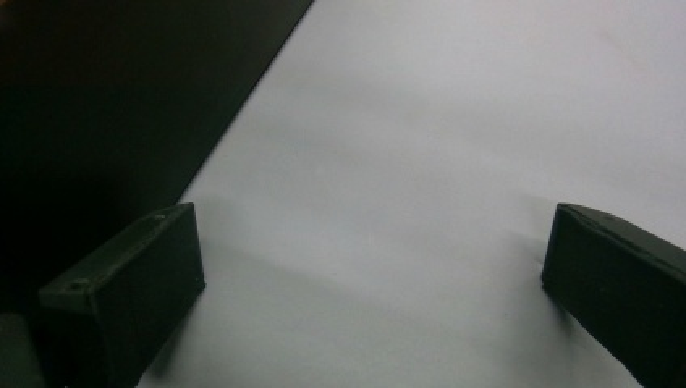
depth of point [314, 41]
Give it in centimeters. Format: JSON
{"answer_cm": 13.5}
depth of point [499, 46]
Give it in centimeters. Format: JSON
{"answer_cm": 13.2}
depth of point [636, 144]
Give it in centimeters. Format: JSON
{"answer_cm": 11.2}
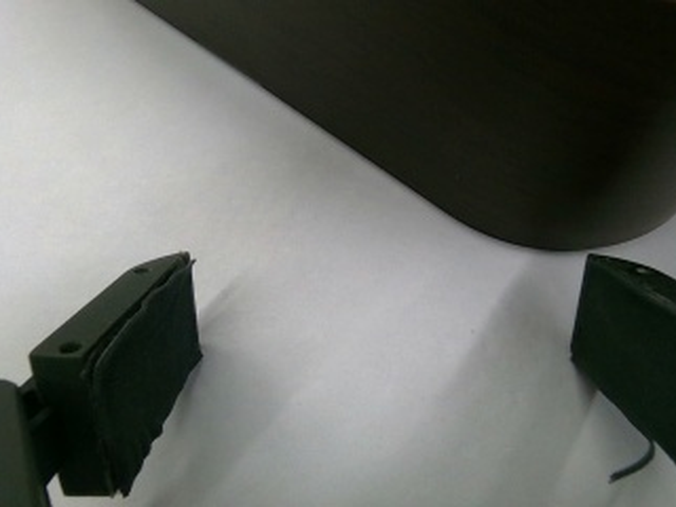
depth of point [142, 132]
Give it in centimeters. Format: JSON
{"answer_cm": 13.1}
depth of point [313, 347]
Give it in centimeters. Format: JSON
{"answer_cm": 10.1}
depth of point [383, 370]
Give it in centimeters. Format: JSON
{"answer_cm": 9.9}
